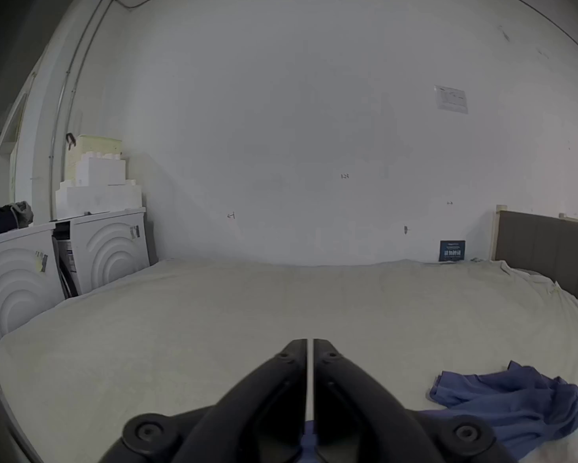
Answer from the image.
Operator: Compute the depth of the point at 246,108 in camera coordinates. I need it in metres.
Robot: 1.166 m
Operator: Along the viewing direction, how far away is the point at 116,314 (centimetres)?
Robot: 57.9 cm
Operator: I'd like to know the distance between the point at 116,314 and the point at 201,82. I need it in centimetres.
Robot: 137.0 cm
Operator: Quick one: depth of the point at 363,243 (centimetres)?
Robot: 115.8 cm
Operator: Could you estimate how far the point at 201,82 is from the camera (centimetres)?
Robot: 118.6 cm
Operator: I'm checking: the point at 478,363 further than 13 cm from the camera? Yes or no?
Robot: yes
